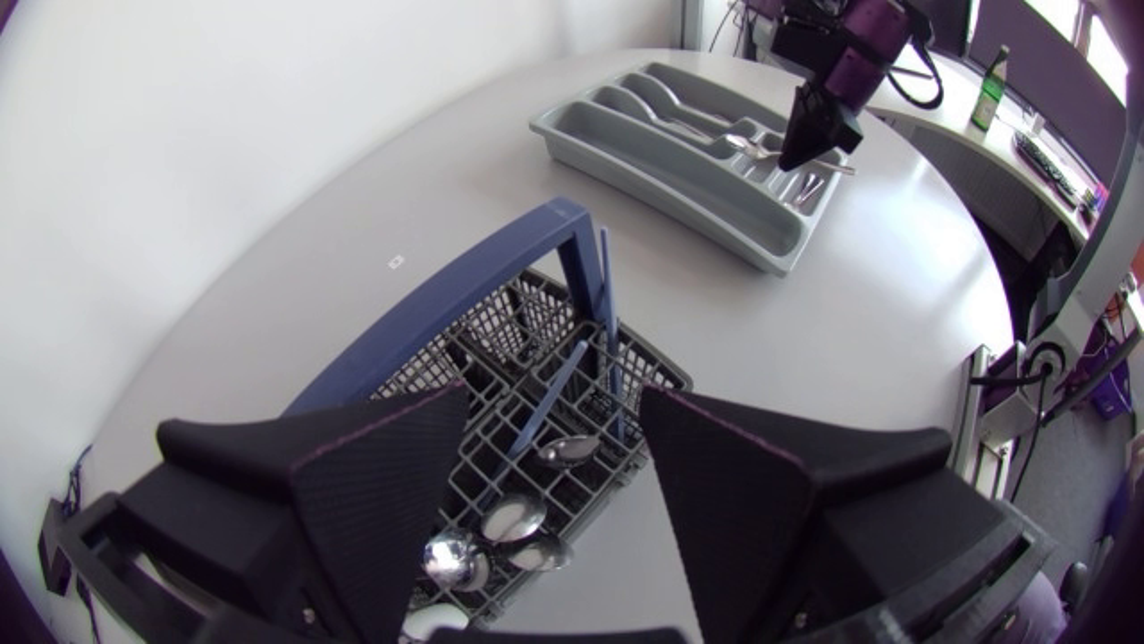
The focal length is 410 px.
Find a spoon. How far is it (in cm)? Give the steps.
Pixel: (565, 453)
Edge pixels: (538, 456), (597, 448)
Apparent size = sqrt((597 - 538)^2 + (456 - 448)^2) = 60 px
Actual size ≈ 2.5 cm
Depth = focal length * actual size / apparent size = 410 * 2.5 / 60 = 17.1 cm
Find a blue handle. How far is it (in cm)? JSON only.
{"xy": [555, 229], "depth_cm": 15.1}
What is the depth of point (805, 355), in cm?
32.2
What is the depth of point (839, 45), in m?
0.210
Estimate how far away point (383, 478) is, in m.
0.060
